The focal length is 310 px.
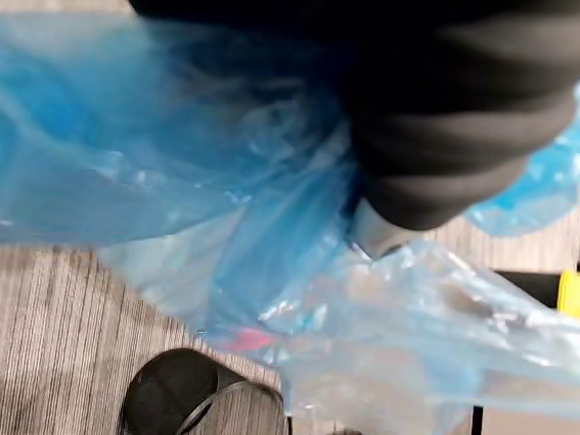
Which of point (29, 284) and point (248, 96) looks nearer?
point (248, 96)

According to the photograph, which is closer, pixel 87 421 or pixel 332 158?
pixel 332 158

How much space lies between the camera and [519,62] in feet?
0.122

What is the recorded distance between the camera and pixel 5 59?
10.8 centimetres

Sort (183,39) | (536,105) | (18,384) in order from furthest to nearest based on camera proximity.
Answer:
(18,384)
(183,39)
(536,105)

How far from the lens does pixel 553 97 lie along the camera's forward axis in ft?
0.137

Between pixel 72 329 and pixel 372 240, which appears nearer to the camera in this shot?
pixel 372 240

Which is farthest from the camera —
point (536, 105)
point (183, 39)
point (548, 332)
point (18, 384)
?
point (18, 384)

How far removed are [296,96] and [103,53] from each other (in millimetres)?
44

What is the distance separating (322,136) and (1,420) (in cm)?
64.5

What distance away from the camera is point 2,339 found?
1.469 feet

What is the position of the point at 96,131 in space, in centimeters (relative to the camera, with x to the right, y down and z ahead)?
(-5.3, -2.4, 8.7)

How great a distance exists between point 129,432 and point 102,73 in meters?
0.672

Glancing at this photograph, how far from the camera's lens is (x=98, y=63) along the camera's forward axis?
0.073m

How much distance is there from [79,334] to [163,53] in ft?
1.902

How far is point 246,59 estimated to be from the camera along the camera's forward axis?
0.219ft

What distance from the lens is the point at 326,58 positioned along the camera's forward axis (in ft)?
0.201

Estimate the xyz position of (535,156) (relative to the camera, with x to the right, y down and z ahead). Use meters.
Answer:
(0.077, -0.019, 0.094)

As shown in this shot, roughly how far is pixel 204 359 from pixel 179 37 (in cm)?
61.5

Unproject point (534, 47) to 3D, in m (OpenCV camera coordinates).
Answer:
(0.029, -0.020, 0.036)

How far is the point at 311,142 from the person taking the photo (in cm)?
7.7

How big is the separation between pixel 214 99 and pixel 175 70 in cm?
1.0

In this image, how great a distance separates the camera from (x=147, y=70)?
0.074m
